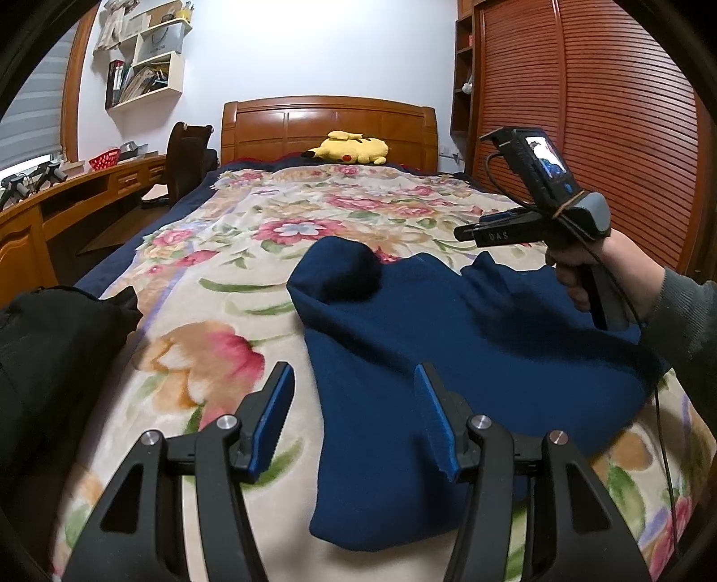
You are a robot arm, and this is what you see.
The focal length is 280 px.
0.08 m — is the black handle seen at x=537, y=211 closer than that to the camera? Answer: no
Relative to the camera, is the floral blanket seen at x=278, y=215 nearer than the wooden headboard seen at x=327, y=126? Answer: yes
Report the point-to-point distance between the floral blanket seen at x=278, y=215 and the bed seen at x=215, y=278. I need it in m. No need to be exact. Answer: Approximately 0.4 m.
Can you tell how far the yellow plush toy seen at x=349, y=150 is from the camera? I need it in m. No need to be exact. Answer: It's roughly 1.4 m from the lens.
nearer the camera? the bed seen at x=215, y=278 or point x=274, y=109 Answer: Should be the bed seen at x=215, y=278.
